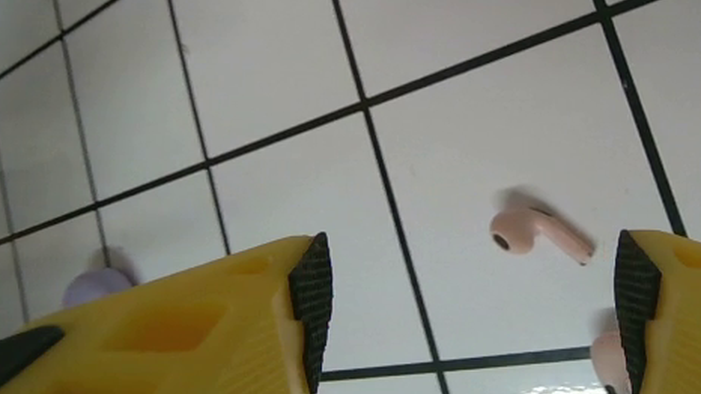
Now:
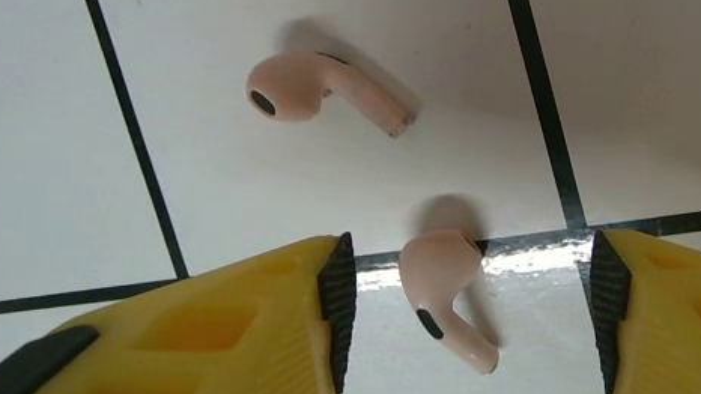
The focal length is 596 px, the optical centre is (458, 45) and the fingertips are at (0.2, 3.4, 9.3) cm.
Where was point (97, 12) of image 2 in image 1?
[386, 180]
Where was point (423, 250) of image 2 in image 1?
[607, 345]
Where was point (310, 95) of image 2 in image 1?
[528, 237]
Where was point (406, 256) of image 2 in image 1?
[595, 349]
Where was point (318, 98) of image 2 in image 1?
[532, 239]
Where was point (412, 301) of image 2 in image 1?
[602, 380]
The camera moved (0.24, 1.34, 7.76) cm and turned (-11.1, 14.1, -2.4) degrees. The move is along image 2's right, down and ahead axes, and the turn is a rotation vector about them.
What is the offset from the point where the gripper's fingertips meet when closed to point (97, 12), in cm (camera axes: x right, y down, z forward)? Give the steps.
Same point in image 1: (386, 180)
Lens distortion: small
With the camera's turn undone = (386, 180) rotated by (11.1, -14.1, 2.4) degrees = (229, 60)
Parallax in x = 229 - 97 = 132 px
Pixels from centre = 229 - 458 = -229 px
Depth = (focal length · move right - pixels from centre · move ahead) / parallax = (596 · 0.24 - (-229) · 7.76) / 132 = (143.04 - (-1777.04)) / 132 = 1920.08 / 132 = 14.5 cm
Right of the camera = (x - centre x) · depth / focal length = (97 - 458) · 14.5 / 596 = -8.8 cm
Down from the camera = (y - centre y) · depth / focal length = (12 - 45) · 14.5 / 596 = -0.8 cm
Offset = (right, down, depth) - fingertips = (-8.8, -0.8, 14.5) - (0.2, 3.4, 9.3) = (-9.0, -4.2, 5.2) cm
Between the fingers? no
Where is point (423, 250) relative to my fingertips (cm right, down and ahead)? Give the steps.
Same point in image 1: (607, 345)
Lens distortion: small
With the camera's turn undone = (607, 345) rotated by (11.1, -14.1, 2.4) degrees = (443, 208)
Parallax in y = 208 - 250 = -42 px
Pixels from centre = 208 - 45 = 163 px
Depth = (focal length · move down - pixels from centre · move ahead) / parallax = (596 · 1.34 - 163 · 7.76) / (-42) = (798.64 - 1264.88) / (-42) = -466.24 / (-42) = 11.1 cm
Right of the camera = (x - centre x) · depth / focal length = (423 - 458) · 11.1 / 596 = -0.7 cm
Down from the camera = (y - centre y) · depth / focal length = (250 - 45) · 11.1 / 596 = 3.8 cm
Offset = (right, down, depth) - fingertips = (-0.7, 3.8, 11.1) - (0.2, 3.4, 9.3) = (-0.9, 0.4, 1.8) cm
Between the fingers? maybe
